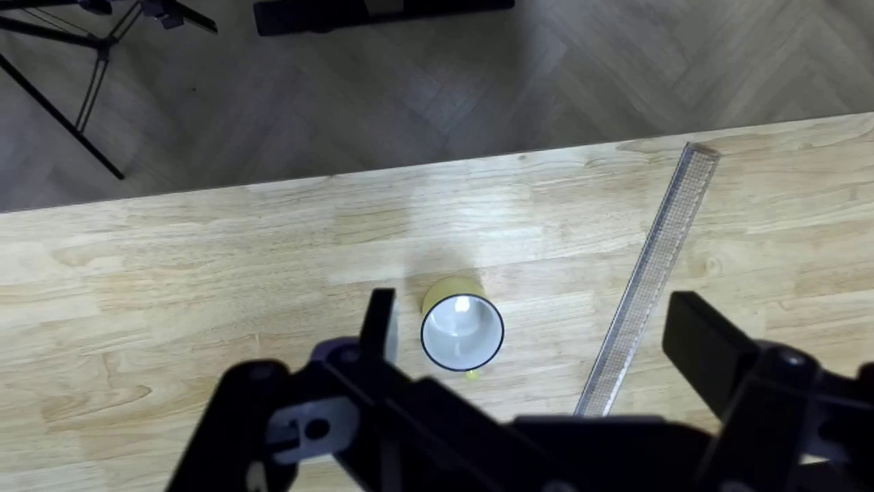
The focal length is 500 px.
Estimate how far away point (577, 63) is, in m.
1.249
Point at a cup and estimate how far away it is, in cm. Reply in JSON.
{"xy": [462, 322], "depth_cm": 65.1}
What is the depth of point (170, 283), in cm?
61.7
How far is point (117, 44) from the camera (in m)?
1.158
